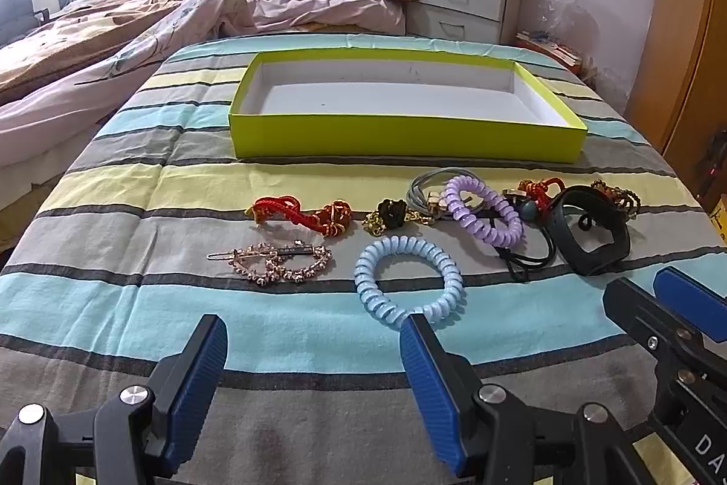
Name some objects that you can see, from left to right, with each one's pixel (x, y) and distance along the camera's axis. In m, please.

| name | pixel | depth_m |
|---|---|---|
| beaded hair clip | [274, 257] | 0.191 |
| red braided bracelet | [333, 219] | 0.202 |
| green shallow box | [346, 101] | 0.314 |
| light blue coil hair tie | [373, 300] | 0.165 |
| purple coil hair tie | [481, 229] | 0.181 |
| black hair tie | [520, 266] | 0.181 |
| red braided bracelet | [537, 192] | 0.203 |

